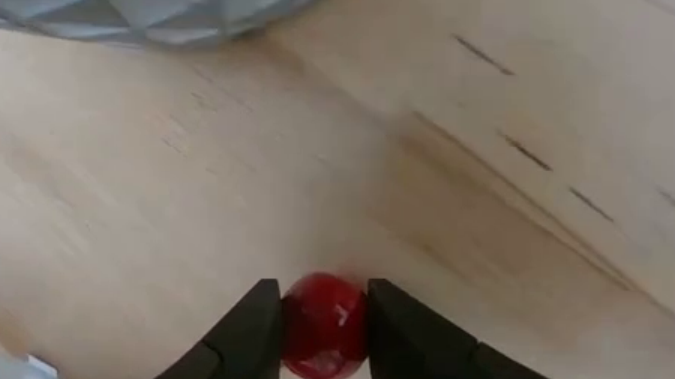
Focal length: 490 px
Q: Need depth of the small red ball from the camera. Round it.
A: approx. 0.10m
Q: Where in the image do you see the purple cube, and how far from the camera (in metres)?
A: I don't see a purple cube.
